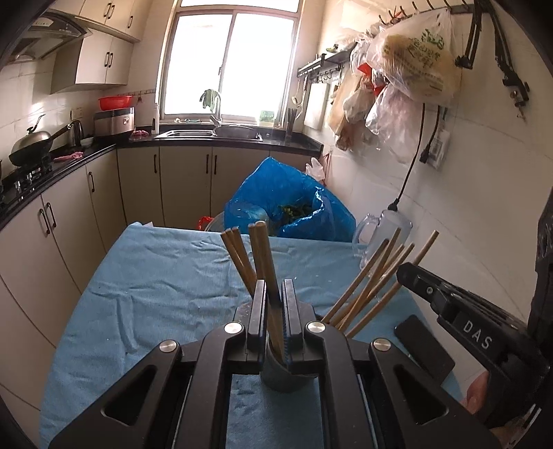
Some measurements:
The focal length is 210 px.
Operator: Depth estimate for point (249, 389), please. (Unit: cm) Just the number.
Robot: 22.4
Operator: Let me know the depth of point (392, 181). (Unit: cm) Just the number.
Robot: 66.5
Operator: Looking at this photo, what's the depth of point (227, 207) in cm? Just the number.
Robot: 65.9
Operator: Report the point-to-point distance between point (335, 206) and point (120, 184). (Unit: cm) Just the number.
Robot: 147.0
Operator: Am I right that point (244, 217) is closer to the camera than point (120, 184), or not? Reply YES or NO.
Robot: YES
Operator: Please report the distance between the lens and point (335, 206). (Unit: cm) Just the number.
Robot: 72.9
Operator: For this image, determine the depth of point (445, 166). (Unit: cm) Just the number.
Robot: 42.6
